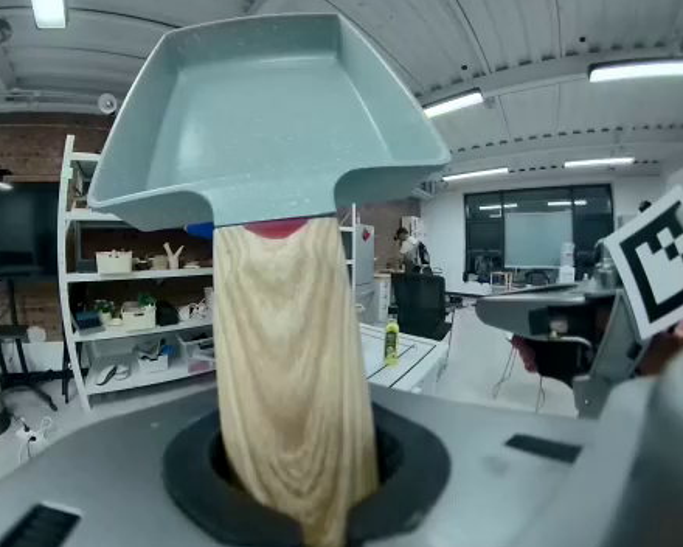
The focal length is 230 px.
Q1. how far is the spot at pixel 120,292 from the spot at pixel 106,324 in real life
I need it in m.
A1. 0.48

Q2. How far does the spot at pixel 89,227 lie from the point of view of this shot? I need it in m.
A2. 1.31

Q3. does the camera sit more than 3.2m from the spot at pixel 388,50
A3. no

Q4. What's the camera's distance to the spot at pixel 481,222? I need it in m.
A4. 5.45

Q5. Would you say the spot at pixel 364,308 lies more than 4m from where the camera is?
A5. no

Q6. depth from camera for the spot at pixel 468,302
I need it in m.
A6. 5.34

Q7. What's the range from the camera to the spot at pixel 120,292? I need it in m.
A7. 1.60

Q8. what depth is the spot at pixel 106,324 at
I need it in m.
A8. 1.25

